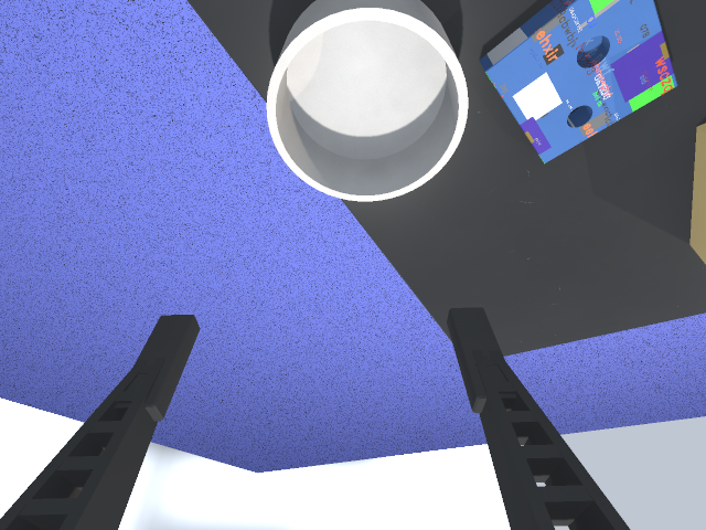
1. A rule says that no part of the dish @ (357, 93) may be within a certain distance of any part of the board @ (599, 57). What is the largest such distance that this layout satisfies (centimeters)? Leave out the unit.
1.5
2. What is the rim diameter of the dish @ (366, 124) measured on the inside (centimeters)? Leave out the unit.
10.1
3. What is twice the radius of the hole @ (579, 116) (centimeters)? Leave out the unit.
1.5
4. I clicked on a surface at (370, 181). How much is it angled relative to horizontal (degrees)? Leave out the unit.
89
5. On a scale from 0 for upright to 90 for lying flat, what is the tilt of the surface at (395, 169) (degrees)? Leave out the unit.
1
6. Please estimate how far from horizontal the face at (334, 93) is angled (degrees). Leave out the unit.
0
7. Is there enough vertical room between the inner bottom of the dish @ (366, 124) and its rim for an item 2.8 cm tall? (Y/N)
Y
